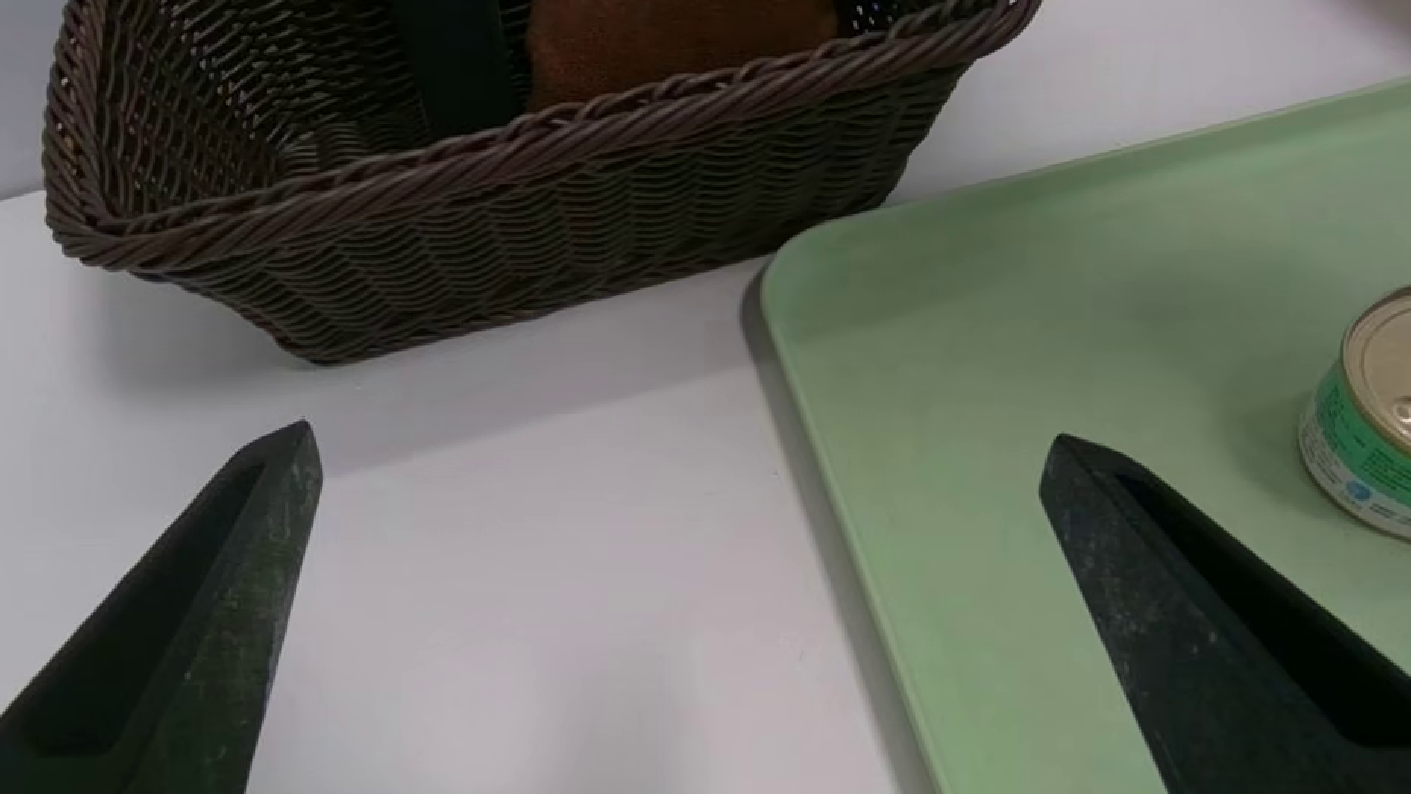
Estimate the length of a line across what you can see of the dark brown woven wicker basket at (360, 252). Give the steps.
True span: about 27.4 cm
Edges: (44, 147), (912, 147)
Span in the image = 912 - 44 = 868 px
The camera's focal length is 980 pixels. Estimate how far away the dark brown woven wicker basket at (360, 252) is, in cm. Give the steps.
Depth = focal length * true span / span in the image = 980 * 27.4 / 868 = 30.9 cm
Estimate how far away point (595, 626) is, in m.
0.291
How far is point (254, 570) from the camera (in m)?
0.098
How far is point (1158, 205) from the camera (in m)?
0.342
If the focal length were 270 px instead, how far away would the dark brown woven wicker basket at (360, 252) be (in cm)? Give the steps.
Depth = focal length * true span / span in the image = 270 * 27.4 / 868 = 8.5 cm
